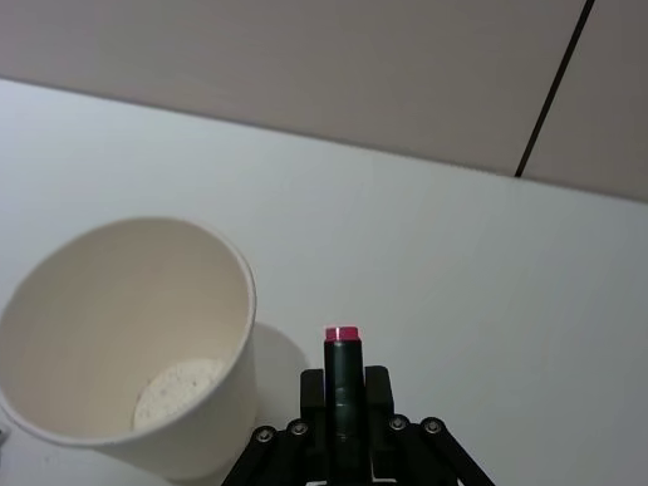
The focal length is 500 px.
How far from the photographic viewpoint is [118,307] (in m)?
0.217

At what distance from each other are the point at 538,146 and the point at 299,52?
18.0 centimetres

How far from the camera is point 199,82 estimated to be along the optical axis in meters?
0.395

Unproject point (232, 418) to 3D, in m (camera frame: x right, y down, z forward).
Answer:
(-0.036, 0.070, 0.197)

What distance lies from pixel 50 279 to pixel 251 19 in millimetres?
231

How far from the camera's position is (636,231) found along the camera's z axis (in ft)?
1.132

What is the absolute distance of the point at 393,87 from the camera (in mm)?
344

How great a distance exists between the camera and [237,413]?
7.93 inches

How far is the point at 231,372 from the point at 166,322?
91 millimetres

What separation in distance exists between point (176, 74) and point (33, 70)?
0.488 feet

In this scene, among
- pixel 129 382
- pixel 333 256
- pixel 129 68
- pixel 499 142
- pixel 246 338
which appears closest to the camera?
pixel 246 338

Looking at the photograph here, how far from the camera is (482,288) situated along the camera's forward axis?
31.7cm

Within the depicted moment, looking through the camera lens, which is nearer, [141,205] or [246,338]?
[246,338]

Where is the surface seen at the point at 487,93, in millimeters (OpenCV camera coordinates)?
(109, -99, 325)

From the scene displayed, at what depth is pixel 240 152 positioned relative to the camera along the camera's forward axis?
0.389 metres

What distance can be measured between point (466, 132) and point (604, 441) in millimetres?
214

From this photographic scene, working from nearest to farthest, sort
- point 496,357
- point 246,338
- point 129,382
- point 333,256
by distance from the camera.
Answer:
1. point 246,338
2. point 129,382
3. point 496,357
4. point 333,256

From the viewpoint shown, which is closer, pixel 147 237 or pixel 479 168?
pixel 147 237

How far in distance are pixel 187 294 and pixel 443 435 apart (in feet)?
0.434

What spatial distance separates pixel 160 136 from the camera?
1.317ft

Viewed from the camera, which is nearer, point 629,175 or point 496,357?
point 496,357

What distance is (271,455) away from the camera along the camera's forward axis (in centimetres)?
13.7

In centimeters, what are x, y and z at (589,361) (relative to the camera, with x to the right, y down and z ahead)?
(15.8, 7.0, 29.0)
